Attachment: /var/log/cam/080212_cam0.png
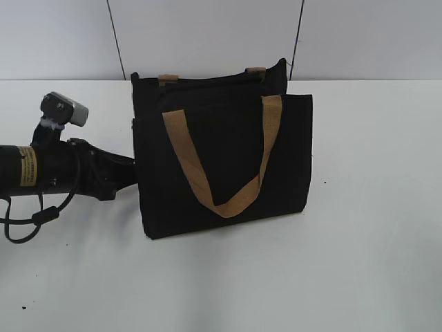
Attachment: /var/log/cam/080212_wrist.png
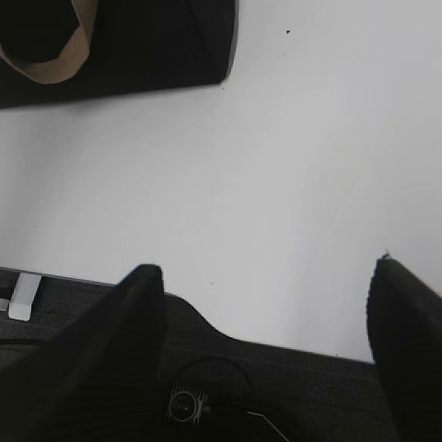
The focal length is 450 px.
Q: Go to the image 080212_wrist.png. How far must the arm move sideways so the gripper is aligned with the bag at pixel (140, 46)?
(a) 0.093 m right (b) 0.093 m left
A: b
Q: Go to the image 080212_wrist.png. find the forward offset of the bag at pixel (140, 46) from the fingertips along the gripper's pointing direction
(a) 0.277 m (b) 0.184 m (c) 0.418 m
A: a
